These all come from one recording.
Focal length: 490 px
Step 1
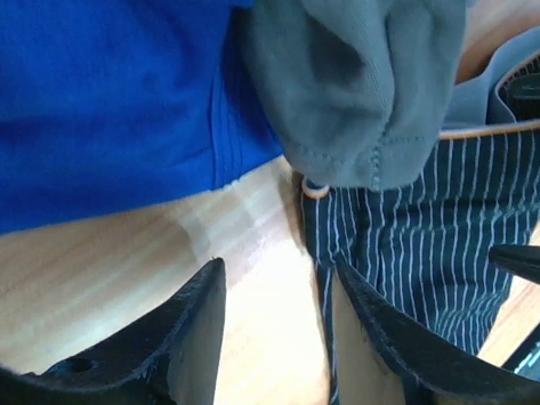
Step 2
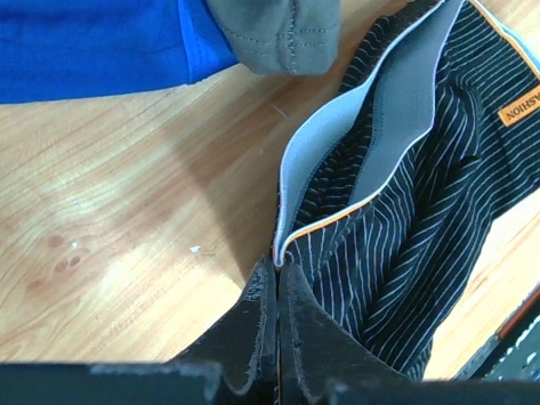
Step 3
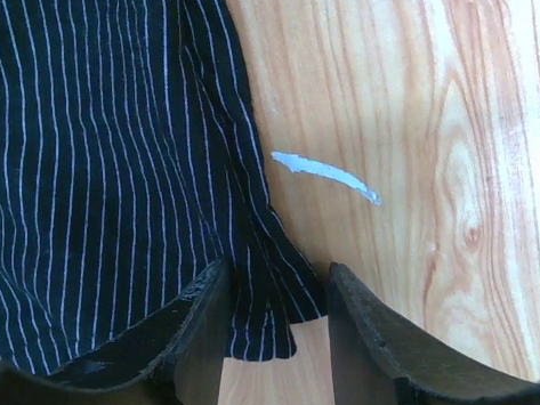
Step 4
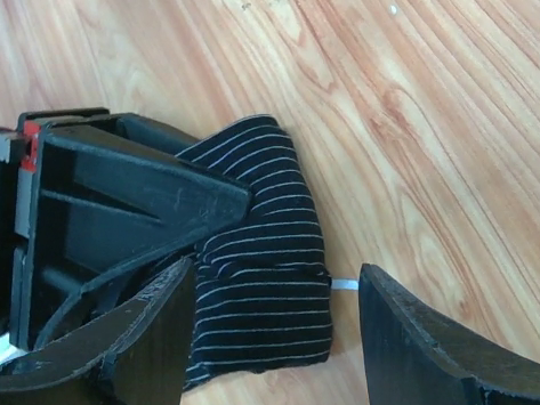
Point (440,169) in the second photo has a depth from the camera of 10.3 inches.
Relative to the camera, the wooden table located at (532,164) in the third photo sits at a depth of 5.0 inches.
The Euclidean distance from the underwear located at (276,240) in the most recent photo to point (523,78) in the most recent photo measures 3.8 inches.
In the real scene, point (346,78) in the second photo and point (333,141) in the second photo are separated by 1.5 inches, point to point.
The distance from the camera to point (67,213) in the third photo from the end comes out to 7.5 inches.
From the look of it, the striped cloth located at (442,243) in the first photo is 7.7 inches from the camera.
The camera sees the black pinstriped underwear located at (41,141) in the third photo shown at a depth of 6.1 inches.
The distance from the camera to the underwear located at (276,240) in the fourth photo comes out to 7.3 inches.
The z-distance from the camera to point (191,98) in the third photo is 5.4 inches.
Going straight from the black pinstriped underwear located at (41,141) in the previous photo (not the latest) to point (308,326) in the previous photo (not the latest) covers 4.0 inches.
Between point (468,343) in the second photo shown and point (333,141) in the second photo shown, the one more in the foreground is point (333,141) in the second photo shown.
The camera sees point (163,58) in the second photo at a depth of 7.1 inches.
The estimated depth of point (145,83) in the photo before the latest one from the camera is 5.6 inches.
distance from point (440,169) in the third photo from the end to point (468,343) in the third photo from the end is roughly 6.8 inches
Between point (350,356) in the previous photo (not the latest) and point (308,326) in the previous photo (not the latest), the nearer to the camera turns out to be point (350,356) in the previous photo (not the latest).
